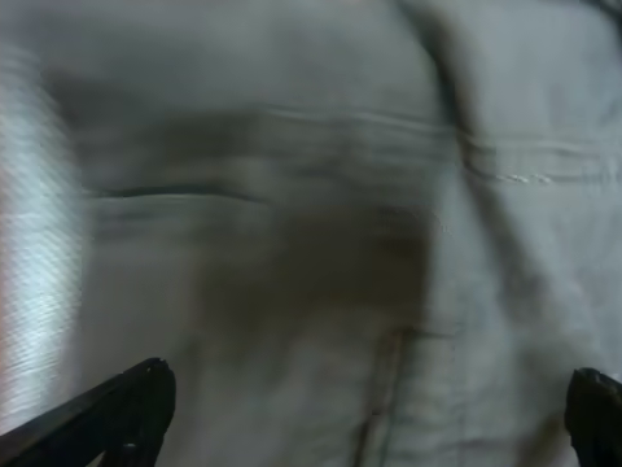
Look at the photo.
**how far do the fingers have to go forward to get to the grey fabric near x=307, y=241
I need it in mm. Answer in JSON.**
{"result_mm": 46}

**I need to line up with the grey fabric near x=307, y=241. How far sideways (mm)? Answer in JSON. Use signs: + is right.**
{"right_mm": -20}

